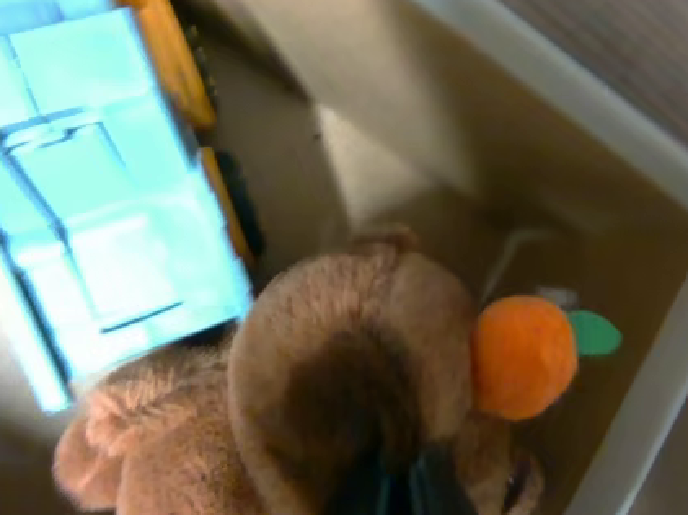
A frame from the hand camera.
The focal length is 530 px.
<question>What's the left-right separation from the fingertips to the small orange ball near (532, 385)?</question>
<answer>right by 2.4cm</answer>
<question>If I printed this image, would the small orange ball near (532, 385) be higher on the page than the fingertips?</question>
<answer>yes</answer>
